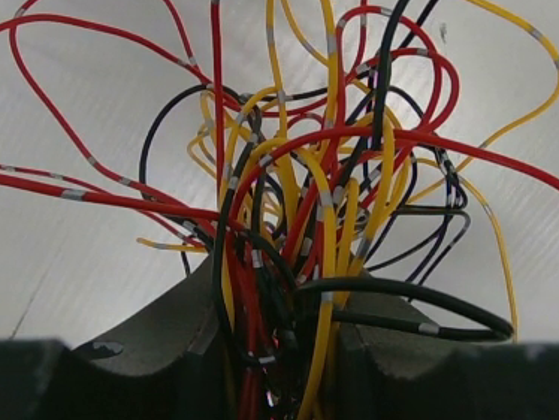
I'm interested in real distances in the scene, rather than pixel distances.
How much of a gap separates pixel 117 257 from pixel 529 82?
0.610 ft

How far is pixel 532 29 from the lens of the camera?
0.741ft

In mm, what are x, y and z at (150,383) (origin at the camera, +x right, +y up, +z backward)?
(-11, -15, -52)

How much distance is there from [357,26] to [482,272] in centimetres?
12.9

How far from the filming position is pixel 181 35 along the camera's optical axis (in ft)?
0.699

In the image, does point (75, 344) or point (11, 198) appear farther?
point (75, 344)

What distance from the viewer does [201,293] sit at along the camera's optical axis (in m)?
0.098

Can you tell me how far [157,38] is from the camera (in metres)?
0.213

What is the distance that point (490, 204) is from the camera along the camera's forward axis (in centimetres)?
25.7

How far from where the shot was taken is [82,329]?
26.2cm

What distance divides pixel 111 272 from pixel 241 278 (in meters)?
0.152

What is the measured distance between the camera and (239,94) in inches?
8.84

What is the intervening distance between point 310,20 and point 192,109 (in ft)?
0.186

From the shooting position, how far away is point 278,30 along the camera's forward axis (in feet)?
0.710

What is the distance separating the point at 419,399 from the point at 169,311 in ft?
0.175

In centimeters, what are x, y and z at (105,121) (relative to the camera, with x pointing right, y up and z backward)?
(-6.7, 3.4, -22.4)

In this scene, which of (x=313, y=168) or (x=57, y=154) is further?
(x=57, y=154)

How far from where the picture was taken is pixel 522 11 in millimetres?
222

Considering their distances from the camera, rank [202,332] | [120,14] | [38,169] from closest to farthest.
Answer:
[202,332], [120,14], [38,169]

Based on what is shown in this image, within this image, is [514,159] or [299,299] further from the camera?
[514,159]

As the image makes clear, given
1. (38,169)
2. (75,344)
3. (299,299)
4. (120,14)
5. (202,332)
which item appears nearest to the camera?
(202,332)

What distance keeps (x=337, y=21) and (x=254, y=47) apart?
0.032 m

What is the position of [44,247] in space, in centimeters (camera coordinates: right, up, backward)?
(-9.7, -1.5, -24.4)
